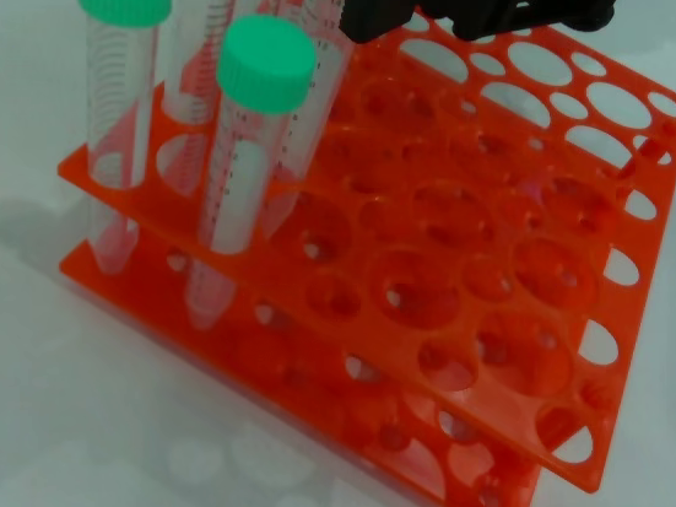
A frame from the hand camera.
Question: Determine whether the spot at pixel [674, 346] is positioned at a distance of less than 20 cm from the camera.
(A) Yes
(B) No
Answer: B

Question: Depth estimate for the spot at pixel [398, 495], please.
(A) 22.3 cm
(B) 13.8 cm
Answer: A

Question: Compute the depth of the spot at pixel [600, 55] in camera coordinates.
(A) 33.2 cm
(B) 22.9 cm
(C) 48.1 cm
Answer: A

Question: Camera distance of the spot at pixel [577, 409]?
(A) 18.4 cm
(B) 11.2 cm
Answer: A

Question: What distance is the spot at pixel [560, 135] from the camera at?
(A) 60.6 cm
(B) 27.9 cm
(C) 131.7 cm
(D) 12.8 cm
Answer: B

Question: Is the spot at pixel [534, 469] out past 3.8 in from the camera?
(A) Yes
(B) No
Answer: A

